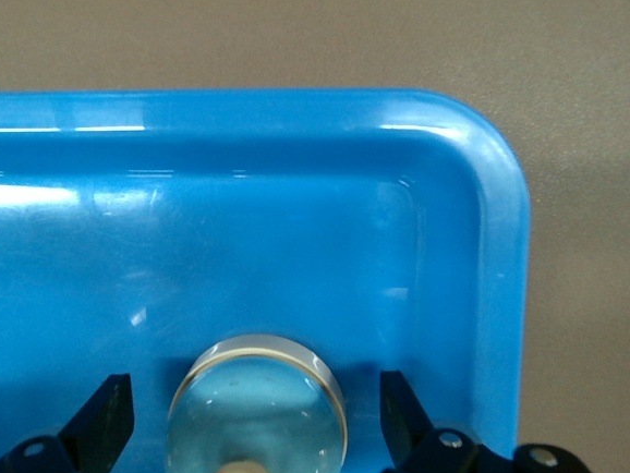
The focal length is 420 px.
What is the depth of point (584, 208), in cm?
14.9
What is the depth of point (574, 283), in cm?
15.1
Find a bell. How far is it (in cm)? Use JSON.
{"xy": [257, 408], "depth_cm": 12.9}
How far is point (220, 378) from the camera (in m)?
0.136
